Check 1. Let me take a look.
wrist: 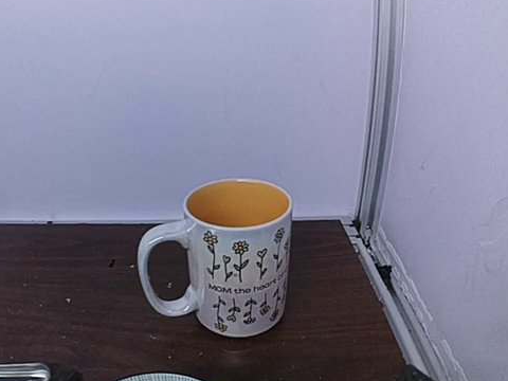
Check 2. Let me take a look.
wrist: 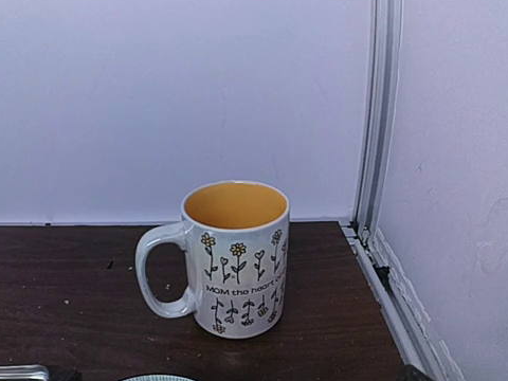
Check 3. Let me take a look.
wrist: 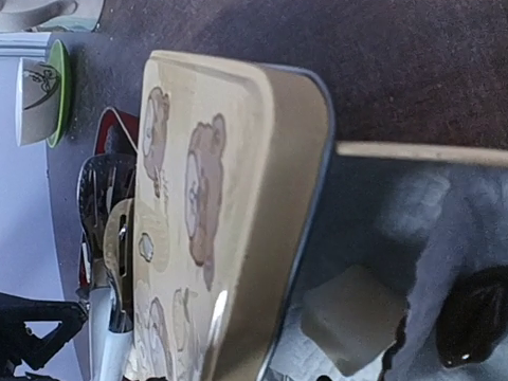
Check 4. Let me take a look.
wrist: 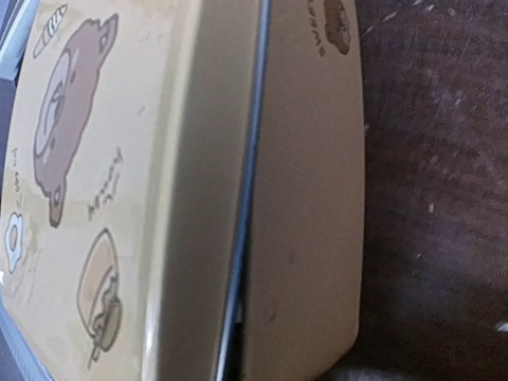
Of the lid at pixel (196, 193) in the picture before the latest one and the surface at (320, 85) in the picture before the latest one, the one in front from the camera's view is the surface at (320, 85) in the picture before the latest one.
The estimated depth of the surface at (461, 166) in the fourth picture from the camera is 79 millimeters.
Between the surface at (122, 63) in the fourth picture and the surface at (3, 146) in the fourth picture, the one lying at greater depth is the surface at (3, 146) in the fourth picture.
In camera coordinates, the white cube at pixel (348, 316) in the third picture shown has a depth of 96 millimeters.
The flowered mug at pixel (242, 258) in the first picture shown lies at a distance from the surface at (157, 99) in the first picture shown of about 279 millimeters.
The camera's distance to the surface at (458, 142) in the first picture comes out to 311 millimeters.
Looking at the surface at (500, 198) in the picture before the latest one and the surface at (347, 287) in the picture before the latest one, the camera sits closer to the surface at (500, 198) in the picture before the latest one.
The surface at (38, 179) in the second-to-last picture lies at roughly 612 millimeters from the camera.
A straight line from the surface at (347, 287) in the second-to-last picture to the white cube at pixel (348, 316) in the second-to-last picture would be 9 millimeters long.
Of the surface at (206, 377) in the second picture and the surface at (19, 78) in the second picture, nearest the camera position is the surface at (206, 377) in the second picture.
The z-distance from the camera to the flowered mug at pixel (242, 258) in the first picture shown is 257 millimeters.
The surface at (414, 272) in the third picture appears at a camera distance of 102 millimeters.
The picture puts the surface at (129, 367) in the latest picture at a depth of 50 millimeters.
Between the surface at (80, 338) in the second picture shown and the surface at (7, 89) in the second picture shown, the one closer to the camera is the surface at (80, 338) in the second picture shown.
